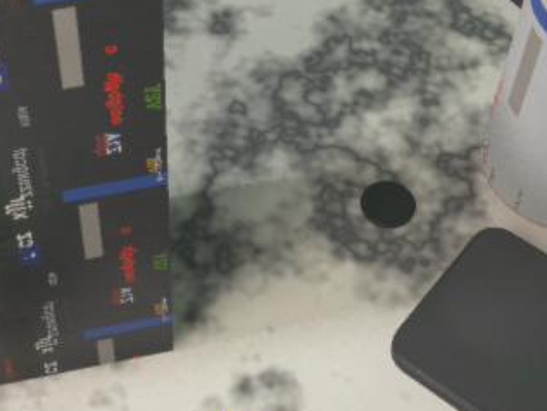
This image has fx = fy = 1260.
dist the spot at (406,101) to the coin at pixel (387,204)?
A. 2.4 cm
B. 8.0 cm
C. 5.4 cm
D. 3.6 cm
C
From the camera's point of view, which is nearer: the spot at (92,149) or the coin at pixel (387,204)?
A. the coin at pixel (387,204)
B. the spot at (92,149)
B
Tell me the distance between the camera and the spot at (223,339).
A. 21.4 cm
B. 45.5 cm
B
Which one's further back, the spot at (532,21) or the spot at (406,101)?
A. the spot at (406,101)
B. the spot at (532,21)
A
What's the camera depth reading for the spot at (137,299)?
A. 18.9 cm
B. 8.6 cm
C. 41.4 cm
C
Which object has the greater depth, the spot at (185,50) or the spot at (301,396)?
A. the spot at (185,50)
B. the spot at (301,396)
A
